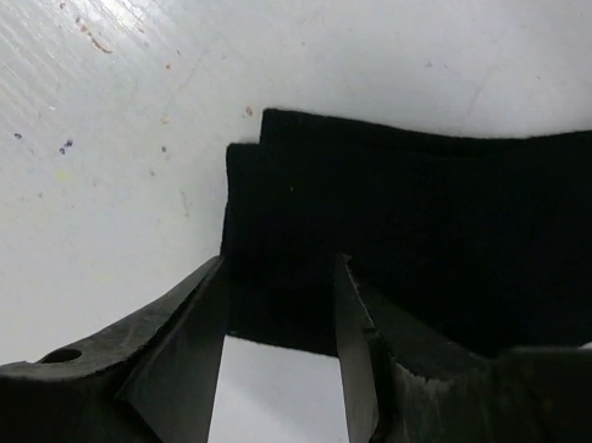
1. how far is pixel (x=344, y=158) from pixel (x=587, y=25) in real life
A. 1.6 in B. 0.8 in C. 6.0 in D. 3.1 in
D. 3.1 in
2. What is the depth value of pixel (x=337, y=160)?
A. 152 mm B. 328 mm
A. 152 mm
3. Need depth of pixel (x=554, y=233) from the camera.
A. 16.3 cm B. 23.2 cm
A. 16.3 cm
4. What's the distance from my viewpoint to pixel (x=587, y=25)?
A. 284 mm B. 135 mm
B. 135 mm
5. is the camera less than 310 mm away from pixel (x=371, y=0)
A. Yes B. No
A. Yes
